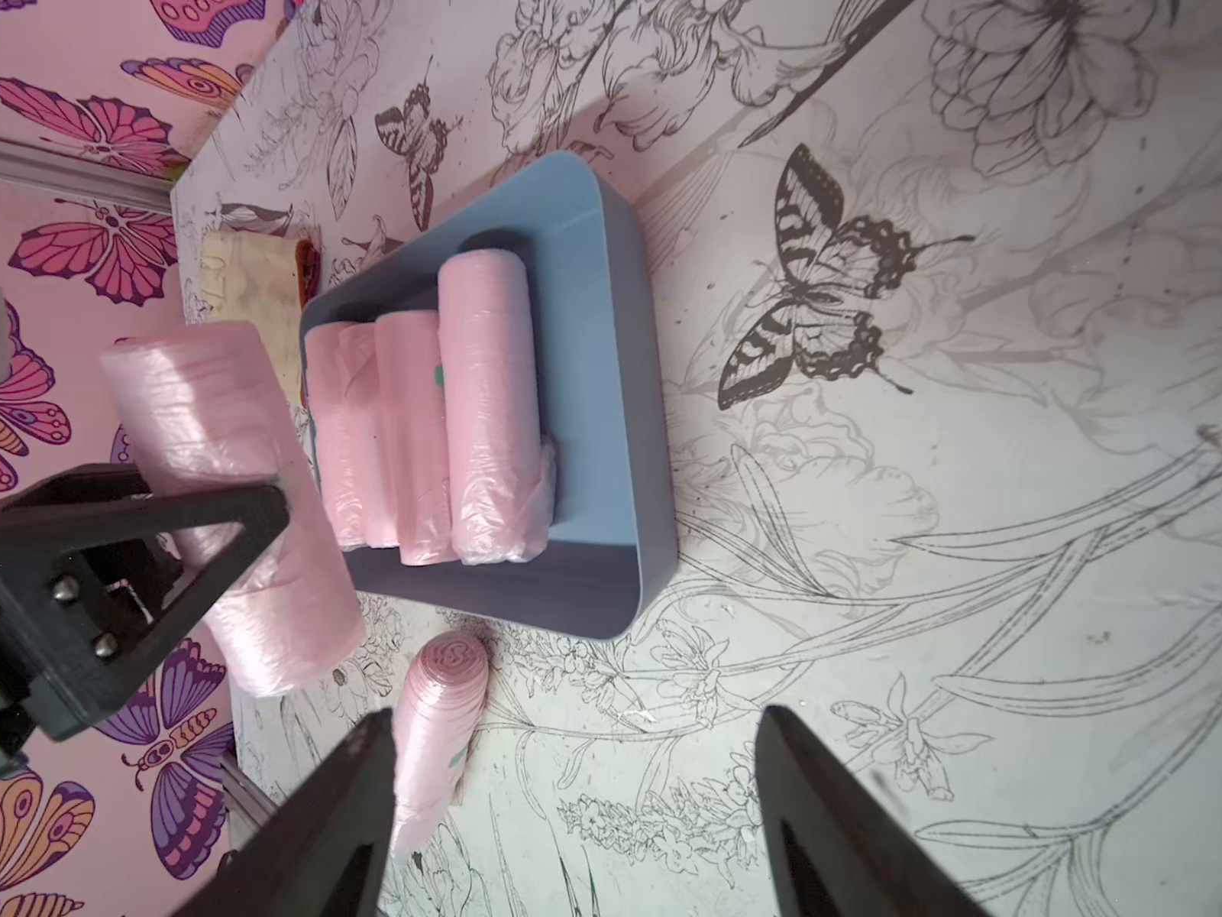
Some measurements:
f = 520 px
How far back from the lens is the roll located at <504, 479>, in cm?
24.3
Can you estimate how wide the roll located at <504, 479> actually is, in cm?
4.5
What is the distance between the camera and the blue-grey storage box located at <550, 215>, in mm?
242
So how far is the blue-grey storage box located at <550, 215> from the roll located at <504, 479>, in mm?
118
